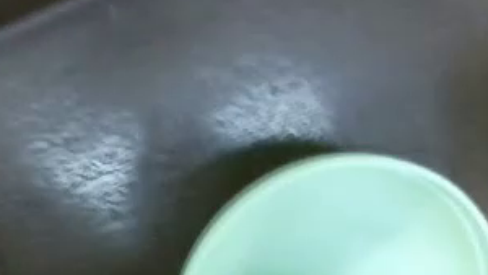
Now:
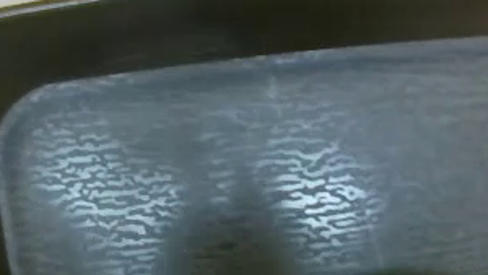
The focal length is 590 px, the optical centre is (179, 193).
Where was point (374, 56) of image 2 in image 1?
out of view
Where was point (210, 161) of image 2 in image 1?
[87, 81]
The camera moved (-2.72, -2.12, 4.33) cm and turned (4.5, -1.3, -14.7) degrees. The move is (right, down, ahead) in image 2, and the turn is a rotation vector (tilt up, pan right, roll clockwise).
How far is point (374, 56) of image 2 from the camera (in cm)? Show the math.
Same point in image 1: out of view, so can't triangulate
Estimated depth ~ 16.5 cm
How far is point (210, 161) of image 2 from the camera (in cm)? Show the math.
Same point in image 1: (87, 81)
Lens distortion: small
Corrected for the turn = (87, 81) rotated by (-4.5, 1.3, 14.7) degrees = (127, 111)
Disparity in x = 127 - 210 = -83 px
Pixels from centre = 127 - 179 = -52 px
Depth = (focal length * move right - pixels from centre * move ahead) / disparity = (590 * (-2.72) - (-52) * 4.33) / (-83) = (-1604.8 - (-225.16)) / (-83) = -1379.64 / (-83) = 16.6 cm
